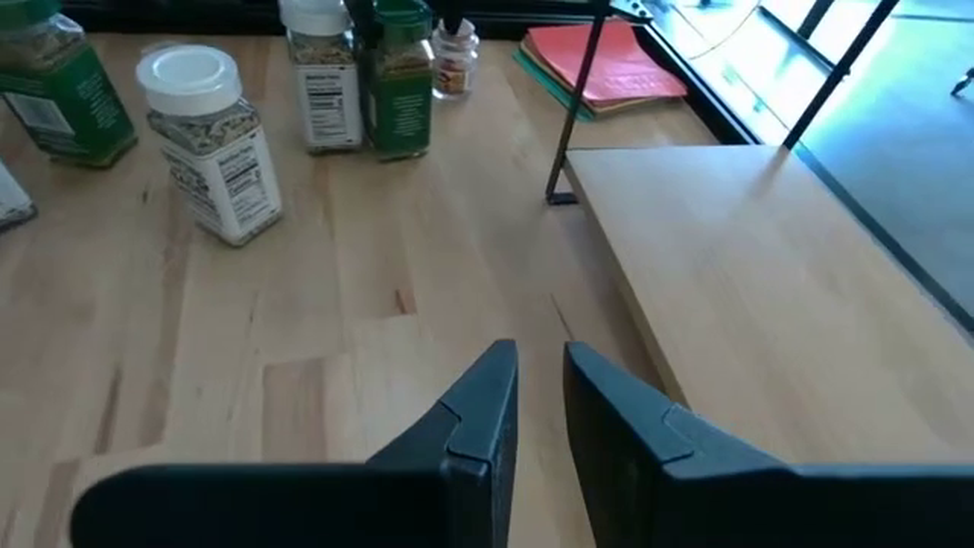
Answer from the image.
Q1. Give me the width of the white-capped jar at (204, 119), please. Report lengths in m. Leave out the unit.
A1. 0.054

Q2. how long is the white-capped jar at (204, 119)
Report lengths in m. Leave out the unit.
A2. 0.111

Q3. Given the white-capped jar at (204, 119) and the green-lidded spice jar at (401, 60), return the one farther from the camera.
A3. green-lidded spice jar

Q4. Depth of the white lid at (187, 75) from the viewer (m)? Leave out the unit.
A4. 0.239

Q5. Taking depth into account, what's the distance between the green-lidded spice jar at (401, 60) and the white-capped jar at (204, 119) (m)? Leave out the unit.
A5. 0.131

